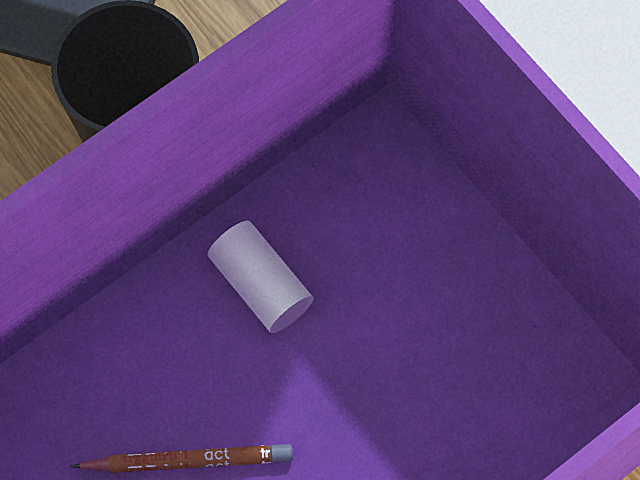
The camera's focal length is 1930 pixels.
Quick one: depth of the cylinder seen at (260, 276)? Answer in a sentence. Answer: The cylinder seen at (260, 276) is at a depth of 101.6 cm.
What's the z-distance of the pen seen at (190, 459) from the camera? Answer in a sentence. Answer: From the viewpoint of this photo, the pen seen at (190, 459) is 100.1 cm away.
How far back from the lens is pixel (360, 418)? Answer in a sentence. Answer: In this image, the depth of pixel (360, 418) is roughly 102.0 cm.
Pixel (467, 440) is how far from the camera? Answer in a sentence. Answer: The camera sees pixel (467, 440) at a depth of 101.6 cm.
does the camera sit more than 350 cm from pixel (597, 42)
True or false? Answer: False.
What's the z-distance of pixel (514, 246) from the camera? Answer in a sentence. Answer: The image puts pixel (514, 246) at a depth of 105.5 cm.
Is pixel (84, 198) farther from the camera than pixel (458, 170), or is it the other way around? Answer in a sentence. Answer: Checking pixel (84, 198) against pixel (458, 170), the farther from the camera turns out to be pixel (458, 170).
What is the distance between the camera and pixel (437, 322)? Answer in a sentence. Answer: Pixel (437, 322) sits 103.9 cm from the camera.
